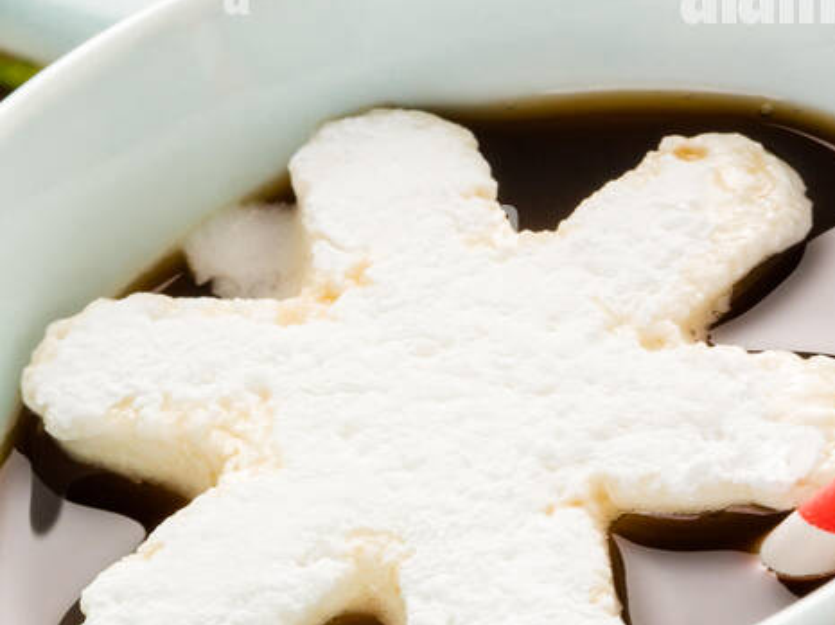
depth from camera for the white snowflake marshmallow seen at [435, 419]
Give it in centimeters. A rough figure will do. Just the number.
29
